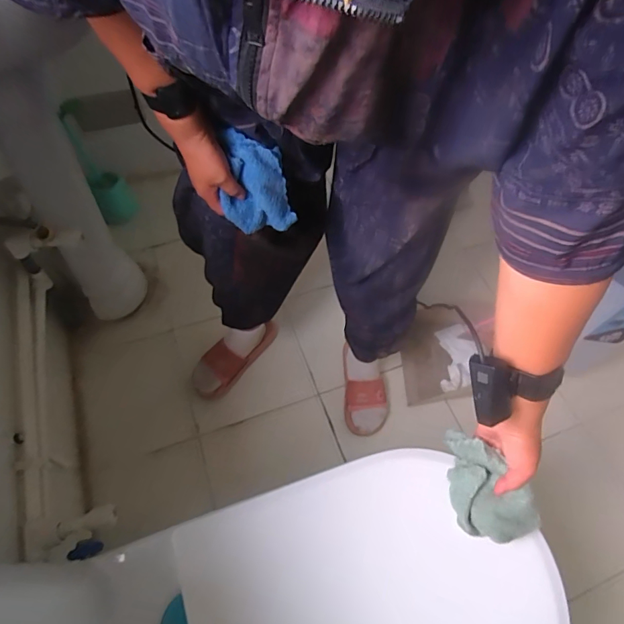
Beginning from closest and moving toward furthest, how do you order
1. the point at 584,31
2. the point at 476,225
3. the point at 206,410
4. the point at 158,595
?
the point at 584,31
the point at 158,595
the point at 206,410
the point at 476,225

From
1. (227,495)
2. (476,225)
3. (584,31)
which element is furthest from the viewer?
(476,225)

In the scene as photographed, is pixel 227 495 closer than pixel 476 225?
Yes

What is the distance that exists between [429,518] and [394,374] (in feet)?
1.832

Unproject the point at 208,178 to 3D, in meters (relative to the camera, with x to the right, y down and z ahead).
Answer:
(-0.133, -0.173, 0.567)

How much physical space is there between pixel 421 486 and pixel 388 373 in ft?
1.749

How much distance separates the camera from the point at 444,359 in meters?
1.128

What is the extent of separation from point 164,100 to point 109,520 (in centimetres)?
62.9

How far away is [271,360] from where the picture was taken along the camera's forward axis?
1.140 metres

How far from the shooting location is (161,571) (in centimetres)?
54.4

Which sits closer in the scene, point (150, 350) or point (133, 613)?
point (133, 613)

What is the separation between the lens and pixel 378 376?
3.423 feet

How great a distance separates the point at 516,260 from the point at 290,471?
0.786 m

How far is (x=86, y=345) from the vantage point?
1.123m

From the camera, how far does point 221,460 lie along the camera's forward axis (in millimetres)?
977

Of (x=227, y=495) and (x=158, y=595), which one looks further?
(x=227, y=495)

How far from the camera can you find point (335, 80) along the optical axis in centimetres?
27.2

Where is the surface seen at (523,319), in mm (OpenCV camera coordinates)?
(192, 7, 374)

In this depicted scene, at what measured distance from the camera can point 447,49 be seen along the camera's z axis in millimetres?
264

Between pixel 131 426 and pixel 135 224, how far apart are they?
677mm

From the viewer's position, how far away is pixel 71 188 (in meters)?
0.852

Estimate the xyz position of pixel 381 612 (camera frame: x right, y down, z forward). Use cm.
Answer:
(8.5, 36.5, 49.6)

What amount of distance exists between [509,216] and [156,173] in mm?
1377
